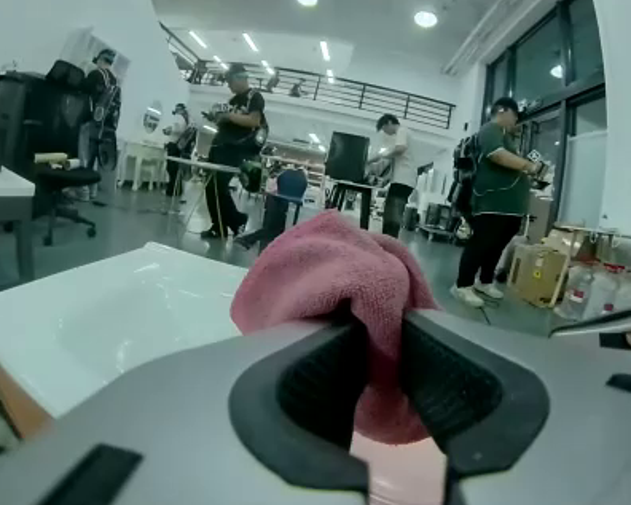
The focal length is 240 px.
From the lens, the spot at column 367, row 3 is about 3.2 metres away.
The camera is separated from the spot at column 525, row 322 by 1.4 metres.
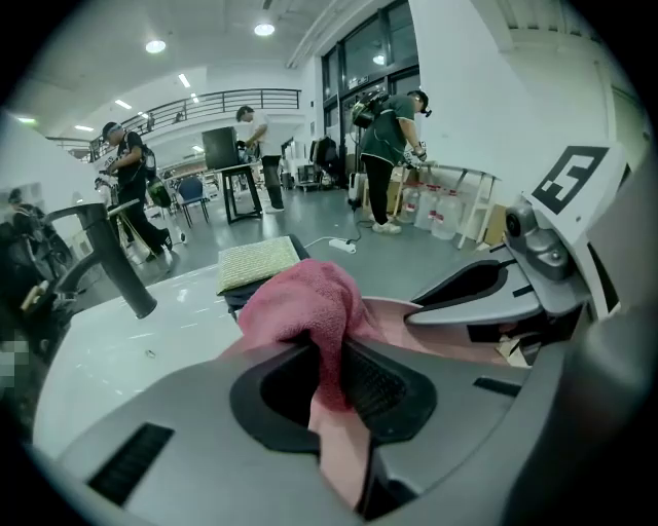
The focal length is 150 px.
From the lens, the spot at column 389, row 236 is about 1.6 metres away.
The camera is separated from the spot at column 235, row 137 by 1.4 metres.
